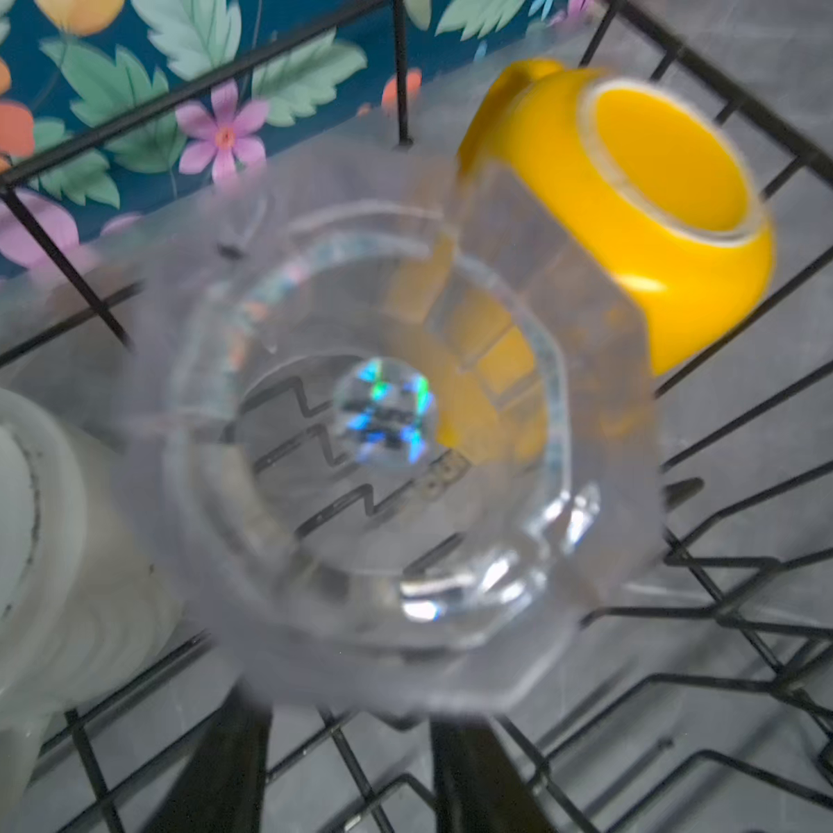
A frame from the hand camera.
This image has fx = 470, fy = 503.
Question: From the wrist camera's view, on which side of the gripper, left or right, could another object sit while sharing the glossy yellow mug seen at (629, 166)'s side?
Answer: Right.

Question: From the middle of the image, which direction, left or right, should a sideways sweep go so that it meets the glossy yellow mug seen at (629, 166) on its way to the border?
Answer: Right.

